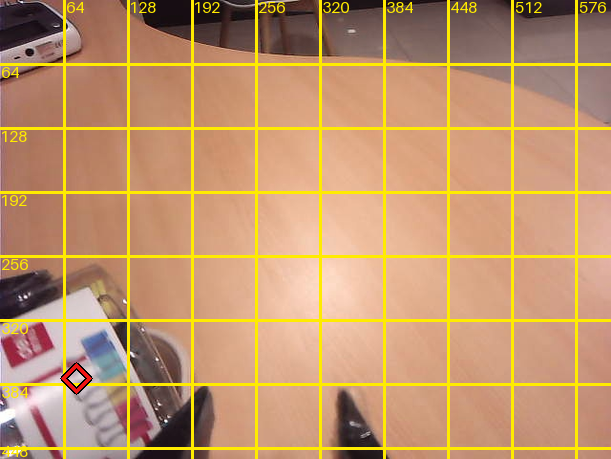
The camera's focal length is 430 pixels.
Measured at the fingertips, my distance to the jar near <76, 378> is 0.099 m.
